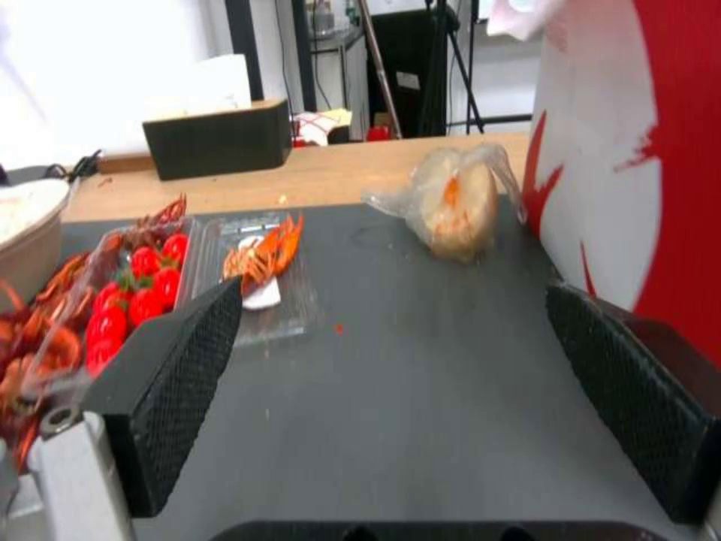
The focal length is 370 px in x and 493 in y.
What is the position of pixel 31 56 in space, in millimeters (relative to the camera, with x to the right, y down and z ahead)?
(-620, -300, 681)

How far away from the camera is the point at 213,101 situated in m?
0.60

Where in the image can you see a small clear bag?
[454, 199]

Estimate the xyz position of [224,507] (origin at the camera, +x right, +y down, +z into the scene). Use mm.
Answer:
(-77, 100, 205)

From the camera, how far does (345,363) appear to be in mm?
276

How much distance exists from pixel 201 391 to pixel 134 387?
0.065 feet

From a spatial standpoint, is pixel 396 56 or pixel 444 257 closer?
pixel 444 257

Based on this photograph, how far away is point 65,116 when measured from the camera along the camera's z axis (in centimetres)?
71.8

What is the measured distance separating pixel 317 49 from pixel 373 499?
5.274ft

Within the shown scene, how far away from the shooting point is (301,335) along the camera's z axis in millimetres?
303

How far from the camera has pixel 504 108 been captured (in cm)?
267.4

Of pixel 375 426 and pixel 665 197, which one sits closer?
pixel 665 197

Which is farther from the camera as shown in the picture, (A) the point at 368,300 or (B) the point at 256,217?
(B) the point at 256,217

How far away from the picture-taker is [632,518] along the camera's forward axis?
0.18m

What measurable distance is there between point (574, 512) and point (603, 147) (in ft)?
0.51

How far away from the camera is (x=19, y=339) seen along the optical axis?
0.28 meters

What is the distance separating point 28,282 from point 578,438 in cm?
49.5

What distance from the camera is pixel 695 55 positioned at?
153 mm
